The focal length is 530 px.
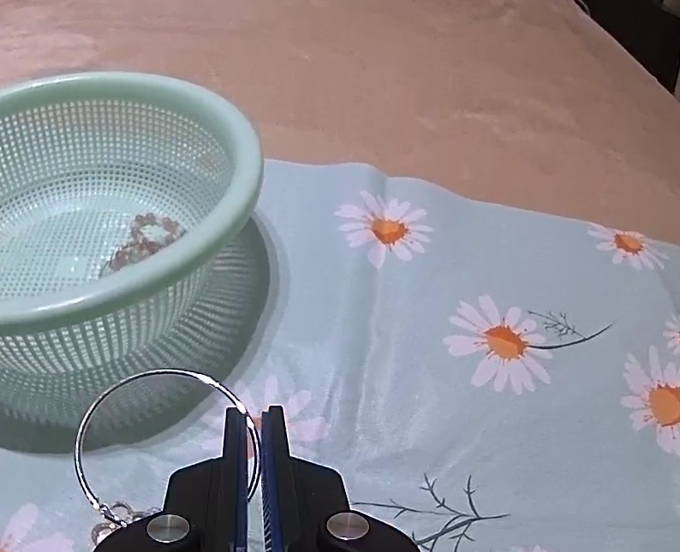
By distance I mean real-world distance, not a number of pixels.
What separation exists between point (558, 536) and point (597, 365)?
0.101 metres

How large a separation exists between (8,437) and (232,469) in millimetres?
171

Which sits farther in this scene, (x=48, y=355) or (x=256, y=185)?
(x=256, y=185)

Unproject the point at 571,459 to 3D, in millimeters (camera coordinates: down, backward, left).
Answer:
(84, -223, -113)

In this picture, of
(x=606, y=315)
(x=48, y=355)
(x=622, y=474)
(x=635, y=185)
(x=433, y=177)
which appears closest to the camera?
(x=48, y=355)

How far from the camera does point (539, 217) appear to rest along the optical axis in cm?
35.2

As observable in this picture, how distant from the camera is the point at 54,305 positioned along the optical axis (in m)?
0.159

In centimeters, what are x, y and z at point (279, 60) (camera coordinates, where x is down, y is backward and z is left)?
(-21.6, -49.6, 5.4)

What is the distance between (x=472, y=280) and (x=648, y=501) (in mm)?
157

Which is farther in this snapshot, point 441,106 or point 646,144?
point 646,144

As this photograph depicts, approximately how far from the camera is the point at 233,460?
97 millimetres

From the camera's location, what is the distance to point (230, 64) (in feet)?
1.575

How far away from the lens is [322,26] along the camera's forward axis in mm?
595

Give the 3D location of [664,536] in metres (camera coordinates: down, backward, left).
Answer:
(0.116, -0.191, -0.159)

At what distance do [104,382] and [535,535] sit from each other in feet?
0.689

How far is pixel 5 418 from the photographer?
20.5 centimetres

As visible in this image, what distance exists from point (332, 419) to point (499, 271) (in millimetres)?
139

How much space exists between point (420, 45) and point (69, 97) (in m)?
0.427

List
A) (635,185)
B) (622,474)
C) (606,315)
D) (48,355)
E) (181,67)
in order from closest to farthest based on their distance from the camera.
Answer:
(48,355) < (622,474) < (606,315) < (635,185) < (181,67)

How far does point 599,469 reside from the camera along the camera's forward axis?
219mm

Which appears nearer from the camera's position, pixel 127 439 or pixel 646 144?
pixel 127 439

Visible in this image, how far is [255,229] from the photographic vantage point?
0.309m

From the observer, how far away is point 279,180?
13.54 inches
